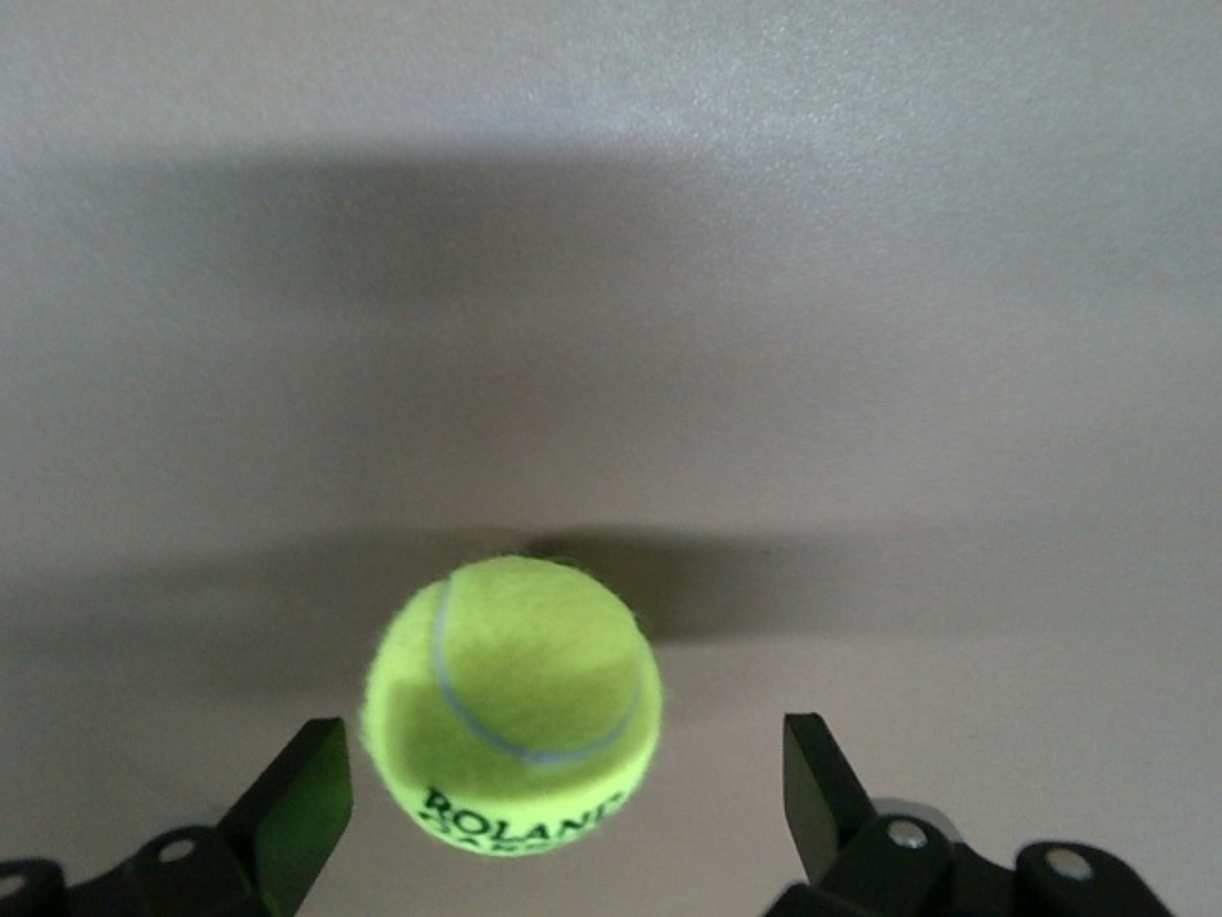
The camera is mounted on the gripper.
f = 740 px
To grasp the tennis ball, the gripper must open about 2.4 in.
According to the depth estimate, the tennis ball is 5.6 in from the camera.
